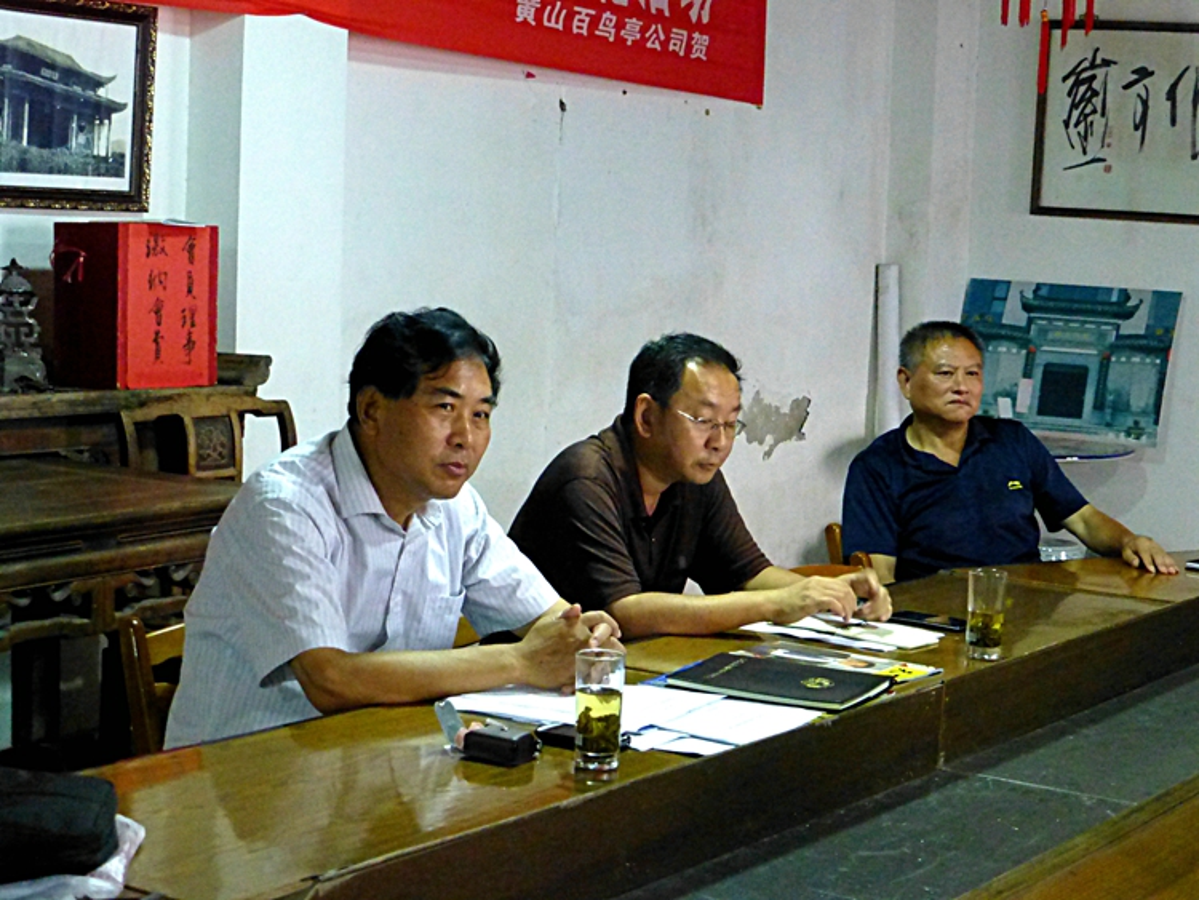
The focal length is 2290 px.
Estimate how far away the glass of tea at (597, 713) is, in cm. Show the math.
Endpoints: (600, 648), (597, 776)
Actual span ≈ 14.9 cm
Span in pixels = √((600 − 597)² + (776 − 648)²) = 128 px
Distance = focal length × actual span ÷ span in pixels = 2290 × 14.9 ÷ 128 = 266.6 cm
